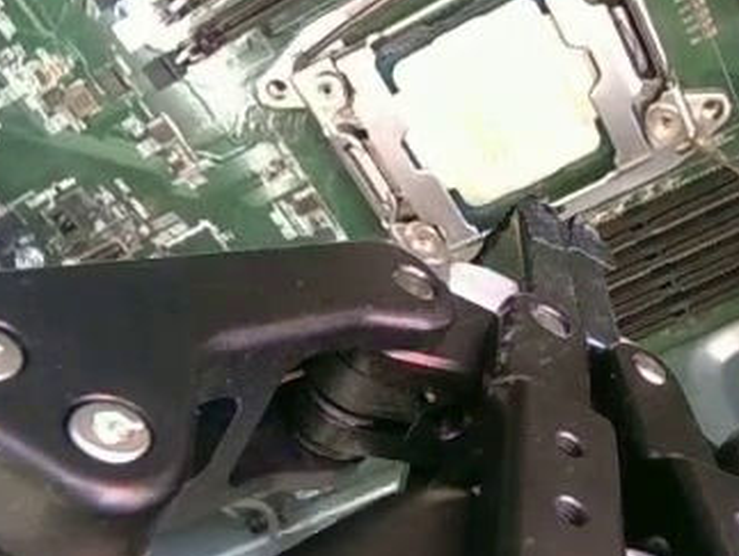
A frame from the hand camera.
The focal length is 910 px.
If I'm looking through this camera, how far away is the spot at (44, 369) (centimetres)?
7.5 centimetres
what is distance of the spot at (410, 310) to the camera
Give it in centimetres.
10.7 centimetres
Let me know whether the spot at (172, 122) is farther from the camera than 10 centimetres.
yes
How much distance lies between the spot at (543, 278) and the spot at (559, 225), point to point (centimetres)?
2.6 centimetres
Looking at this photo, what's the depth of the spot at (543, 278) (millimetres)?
135 millimetres
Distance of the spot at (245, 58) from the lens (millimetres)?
229 millimetres
